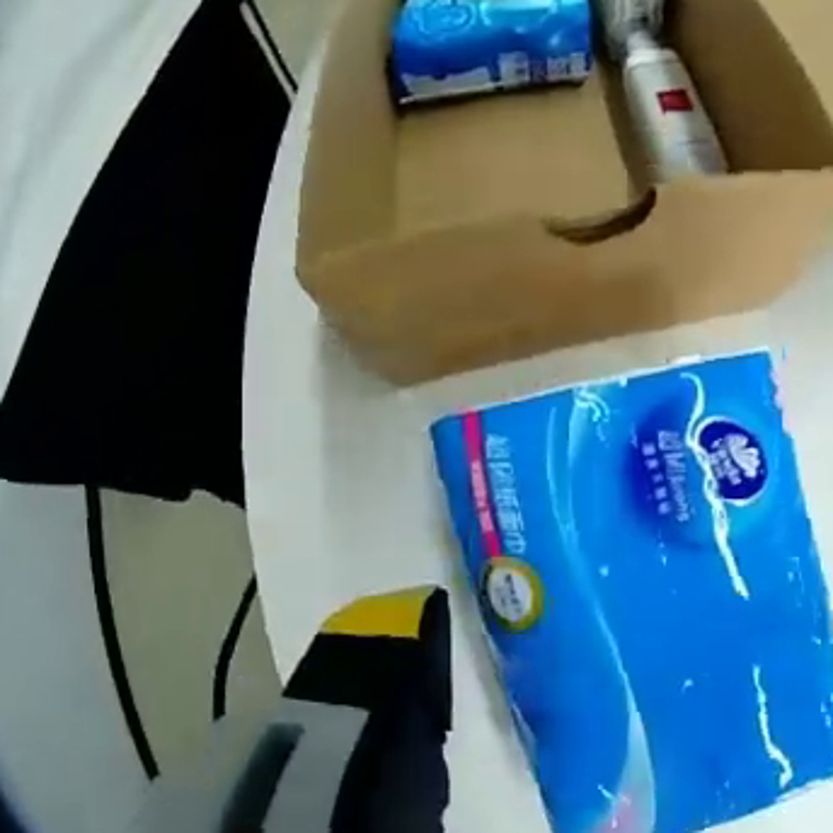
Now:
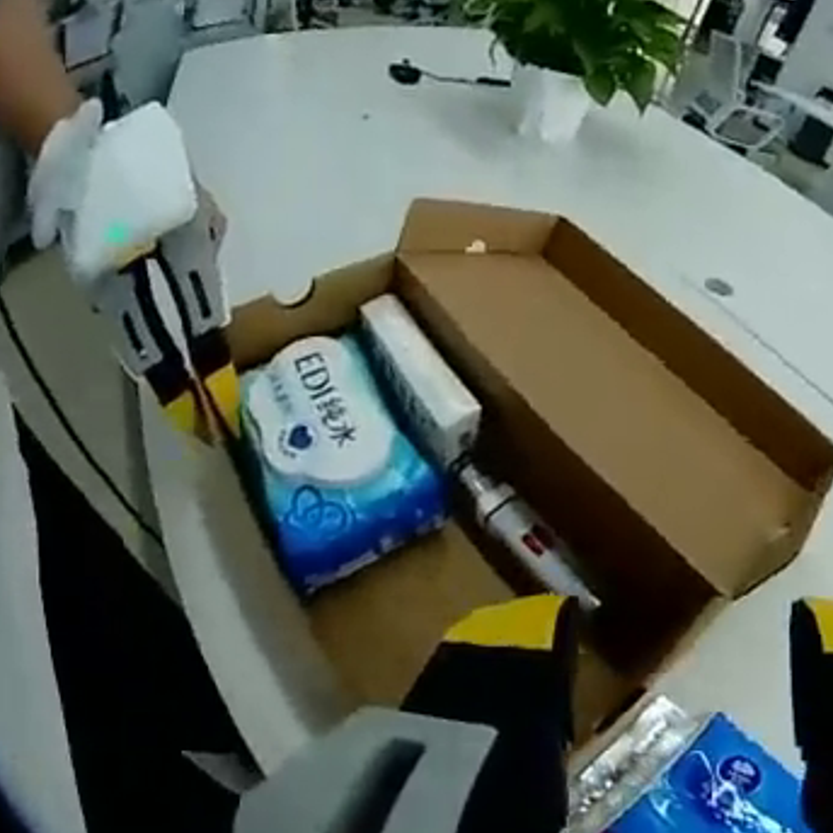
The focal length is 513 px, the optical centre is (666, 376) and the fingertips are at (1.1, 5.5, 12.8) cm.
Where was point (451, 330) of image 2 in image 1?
out of view
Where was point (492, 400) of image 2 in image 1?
out of view
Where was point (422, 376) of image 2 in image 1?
out of view
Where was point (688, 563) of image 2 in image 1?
out of view
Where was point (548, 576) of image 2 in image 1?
[663, 131]
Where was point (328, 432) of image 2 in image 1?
out of view
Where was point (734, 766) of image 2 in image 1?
[731, 442]
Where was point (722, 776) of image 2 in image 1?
[701, 441]
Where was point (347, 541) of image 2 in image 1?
[462, 45]
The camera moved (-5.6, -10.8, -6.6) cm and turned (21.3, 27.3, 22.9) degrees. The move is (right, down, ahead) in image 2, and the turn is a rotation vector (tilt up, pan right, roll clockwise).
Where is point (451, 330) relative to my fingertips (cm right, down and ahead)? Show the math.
Same point in image 1: out of view, so can't triangulate
Depth ≈ 28.2 cm
Right of the camera ≈ -12.7 cm
Down from the camera ≈ -2.7 cm
Offset = (right, down, depth) - fingertips = (-12.7, -2.7, 28.2) - (1.1, 5.5, 12.8) = (-13.8, -8.2, 15.4) cm
Between the fingers? no
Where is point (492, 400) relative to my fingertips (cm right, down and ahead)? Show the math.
Same point in image 1: out of view, so can't triangulate
Depth ≈ 27.4 cm
Right of the camera ≈ -9.7 cm
Down from the camera ≈ 1.4 cm
Offset = (right, down, depth) - fingertips = (-9.7, 1.4, 27.4) - (1.1, 5.5, 12.8) = (-10.8, -4.1, 14.6) cm
Between the fingers? no
